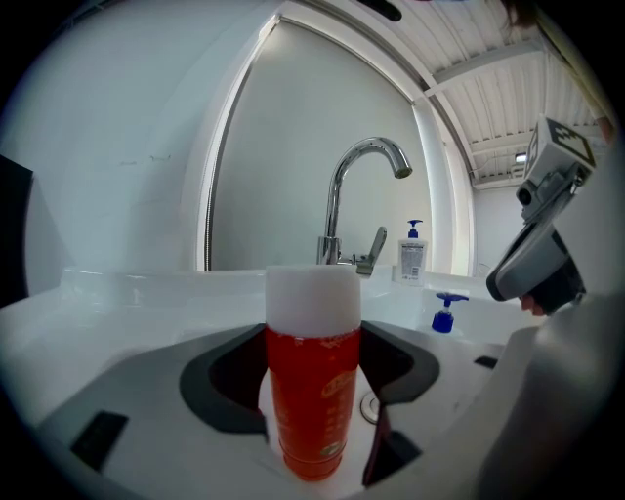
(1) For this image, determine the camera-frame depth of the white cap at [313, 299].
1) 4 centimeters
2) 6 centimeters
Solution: 2
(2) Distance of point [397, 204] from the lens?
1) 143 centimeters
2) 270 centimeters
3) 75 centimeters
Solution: 3
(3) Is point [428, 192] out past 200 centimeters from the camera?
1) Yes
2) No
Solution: 2
